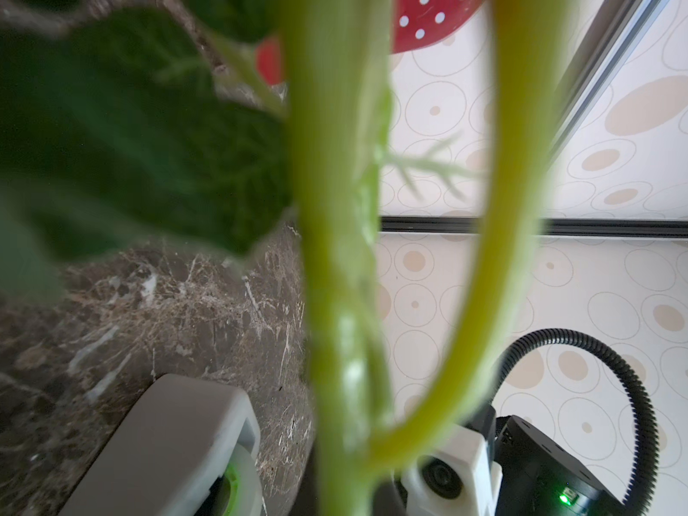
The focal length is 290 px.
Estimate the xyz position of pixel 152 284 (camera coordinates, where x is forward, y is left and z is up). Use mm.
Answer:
(150, 100, -13)

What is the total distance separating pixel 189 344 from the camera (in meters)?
0.18

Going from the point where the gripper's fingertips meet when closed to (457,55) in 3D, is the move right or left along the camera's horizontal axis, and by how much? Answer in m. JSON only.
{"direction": "right", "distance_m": 0.172}

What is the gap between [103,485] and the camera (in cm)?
11.3

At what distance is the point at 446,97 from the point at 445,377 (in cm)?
52.5

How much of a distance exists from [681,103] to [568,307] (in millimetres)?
405

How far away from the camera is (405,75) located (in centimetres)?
47.0

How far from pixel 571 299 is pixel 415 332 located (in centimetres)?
37.6

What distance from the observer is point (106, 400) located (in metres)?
0.13

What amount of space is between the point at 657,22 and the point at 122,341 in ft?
2.12

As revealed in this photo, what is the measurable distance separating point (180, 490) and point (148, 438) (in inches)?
1.14

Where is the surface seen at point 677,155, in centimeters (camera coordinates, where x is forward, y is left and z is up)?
(54.5, -62.7, 18.0)

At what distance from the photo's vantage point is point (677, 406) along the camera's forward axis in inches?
22.96

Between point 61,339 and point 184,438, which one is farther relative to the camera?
point 184,438

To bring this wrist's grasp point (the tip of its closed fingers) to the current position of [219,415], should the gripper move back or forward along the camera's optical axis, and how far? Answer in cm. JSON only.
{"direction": "forward", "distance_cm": 4.3}

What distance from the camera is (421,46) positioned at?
21.5cm

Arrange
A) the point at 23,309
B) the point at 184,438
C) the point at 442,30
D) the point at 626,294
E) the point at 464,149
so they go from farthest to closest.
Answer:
1. the point at 626,294
2. the point at 464,149
3. the point at 442,30
4. the point at 184,438
5. the point at 23,309

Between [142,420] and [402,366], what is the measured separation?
602 mm

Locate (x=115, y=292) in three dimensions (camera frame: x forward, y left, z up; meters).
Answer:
(0.129, 0.103, -0.014)

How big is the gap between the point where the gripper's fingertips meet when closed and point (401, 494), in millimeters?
88

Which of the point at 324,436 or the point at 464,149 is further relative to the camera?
the point at 464,149

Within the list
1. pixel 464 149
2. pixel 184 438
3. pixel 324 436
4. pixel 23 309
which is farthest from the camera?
pixel 464 149

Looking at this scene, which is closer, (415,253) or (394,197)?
(394,197)

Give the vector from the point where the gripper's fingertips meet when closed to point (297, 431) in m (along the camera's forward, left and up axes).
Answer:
(0.331, 0.068, -0.189)

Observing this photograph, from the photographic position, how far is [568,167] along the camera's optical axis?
1.949 ft

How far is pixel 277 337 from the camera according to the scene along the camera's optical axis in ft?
1.09

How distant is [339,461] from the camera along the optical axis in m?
0.07
